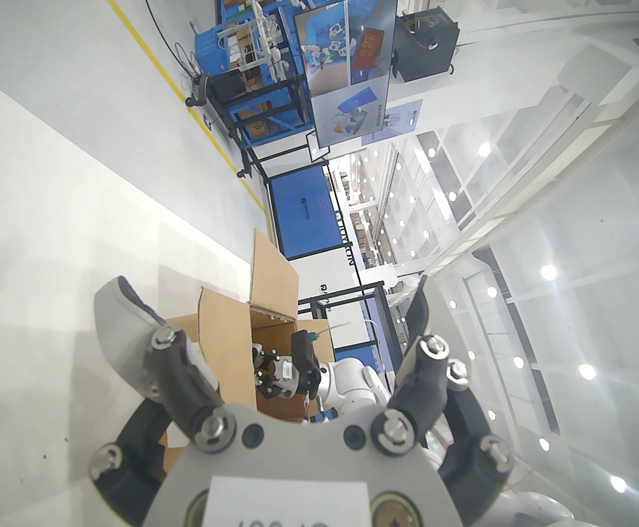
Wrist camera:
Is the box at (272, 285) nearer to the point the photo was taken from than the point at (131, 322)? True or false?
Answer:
False
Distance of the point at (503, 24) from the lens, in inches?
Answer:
Close to 110.2 inches.
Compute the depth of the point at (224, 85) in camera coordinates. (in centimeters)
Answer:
Around 211.2 centimeters.
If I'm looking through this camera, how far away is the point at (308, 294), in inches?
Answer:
It's about 134.8 inches away.
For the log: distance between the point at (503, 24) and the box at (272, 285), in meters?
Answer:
~4.910 meters
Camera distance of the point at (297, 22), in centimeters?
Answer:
It's about 176.1 centimeters away.
